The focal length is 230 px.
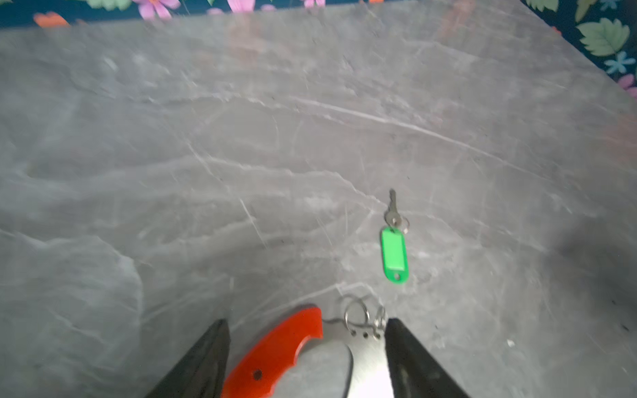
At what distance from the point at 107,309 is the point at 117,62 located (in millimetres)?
263

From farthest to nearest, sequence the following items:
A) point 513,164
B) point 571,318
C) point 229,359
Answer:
point 513,164 > point 571,318 > point 229,359

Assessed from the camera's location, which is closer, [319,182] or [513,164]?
[319,182]

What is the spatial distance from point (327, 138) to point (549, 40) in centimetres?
48.9

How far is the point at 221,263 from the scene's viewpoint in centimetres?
18.7

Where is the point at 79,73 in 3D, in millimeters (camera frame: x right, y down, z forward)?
(-269, -133, 247)

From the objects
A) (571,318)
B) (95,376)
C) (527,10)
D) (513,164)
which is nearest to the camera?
(95,376)

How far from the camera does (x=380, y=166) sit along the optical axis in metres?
0.26

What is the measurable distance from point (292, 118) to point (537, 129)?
12.96 inches

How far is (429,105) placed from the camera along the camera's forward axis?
12.25 inches

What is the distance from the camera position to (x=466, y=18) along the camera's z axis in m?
0.43

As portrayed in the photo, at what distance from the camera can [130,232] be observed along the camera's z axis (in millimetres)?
185

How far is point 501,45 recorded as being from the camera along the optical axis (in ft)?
1.33

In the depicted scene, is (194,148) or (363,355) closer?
(363,355)

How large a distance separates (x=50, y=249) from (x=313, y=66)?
1.046ft

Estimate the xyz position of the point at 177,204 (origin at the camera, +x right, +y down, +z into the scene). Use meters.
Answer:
(-0.127, 0.005, 0.201)

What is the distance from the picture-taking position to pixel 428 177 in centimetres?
25.9

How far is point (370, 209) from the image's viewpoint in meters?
0.23

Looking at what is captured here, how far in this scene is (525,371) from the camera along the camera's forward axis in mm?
189

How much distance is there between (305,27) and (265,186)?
0.26 meters

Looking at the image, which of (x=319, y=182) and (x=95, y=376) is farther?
(x=319, y=182)

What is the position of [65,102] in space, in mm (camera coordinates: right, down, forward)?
(-264, -94, 228)

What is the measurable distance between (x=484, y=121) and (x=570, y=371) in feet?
0.84
